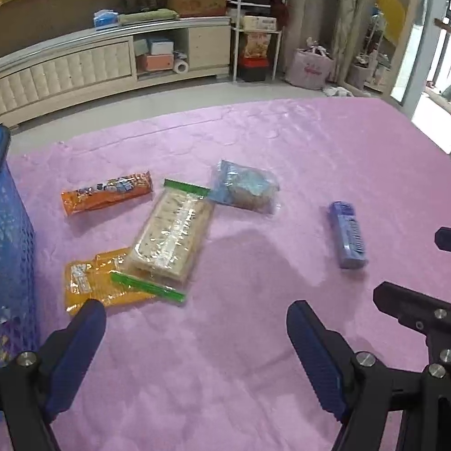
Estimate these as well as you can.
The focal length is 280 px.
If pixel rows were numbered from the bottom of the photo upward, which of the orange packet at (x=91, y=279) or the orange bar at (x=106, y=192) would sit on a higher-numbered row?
the orange bar

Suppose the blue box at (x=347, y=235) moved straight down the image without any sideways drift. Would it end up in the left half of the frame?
no

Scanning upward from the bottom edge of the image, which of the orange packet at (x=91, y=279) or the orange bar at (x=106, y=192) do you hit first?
the orange packet

